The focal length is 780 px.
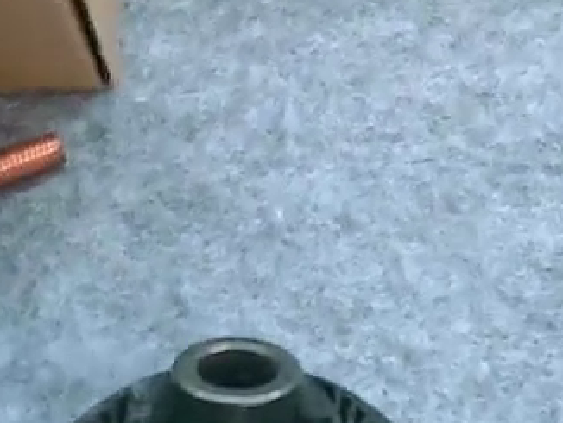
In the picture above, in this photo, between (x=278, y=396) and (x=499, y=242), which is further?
(x=499, y=242)

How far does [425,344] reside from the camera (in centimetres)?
18.2

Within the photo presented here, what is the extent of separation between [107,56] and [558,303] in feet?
0.418

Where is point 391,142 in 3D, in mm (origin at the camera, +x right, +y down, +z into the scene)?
(28, -18, 201)

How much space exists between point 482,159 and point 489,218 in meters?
0.016

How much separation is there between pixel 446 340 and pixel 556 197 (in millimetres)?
47

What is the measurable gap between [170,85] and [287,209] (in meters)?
0.047

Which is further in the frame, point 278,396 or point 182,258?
point 182,258

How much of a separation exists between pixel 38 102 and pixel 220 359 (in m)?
0.120

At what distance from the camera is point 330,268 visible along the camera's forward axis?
191 mm

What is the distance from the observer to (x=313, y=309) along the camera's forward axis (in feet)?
0.618

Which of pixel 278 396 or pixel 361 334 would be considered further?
pixel 361 334

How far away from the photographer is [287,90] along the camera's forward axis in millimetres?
209

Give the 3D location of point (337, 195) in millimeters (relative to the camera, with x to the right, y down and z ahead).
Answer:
(14, -4, 198)

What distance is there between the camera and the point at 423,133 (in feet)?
0.661

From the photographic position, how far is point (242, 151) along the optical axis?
20.5 centimetres

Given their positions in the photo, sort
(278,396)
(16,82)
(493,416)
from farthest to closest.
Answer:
(16,82), (493,416), (278,396)

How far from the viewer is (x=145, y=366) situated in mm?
187

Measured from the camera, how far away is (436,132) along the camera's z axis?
201mm

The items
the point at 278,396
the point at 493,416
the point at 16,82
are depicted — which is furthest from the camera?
the point at 16,82

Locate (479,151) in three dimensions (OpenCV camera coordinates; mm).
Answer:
(51, -16, 199)

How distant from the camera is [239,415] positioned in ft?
0.348

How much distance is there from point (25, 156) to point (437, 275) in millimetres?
108
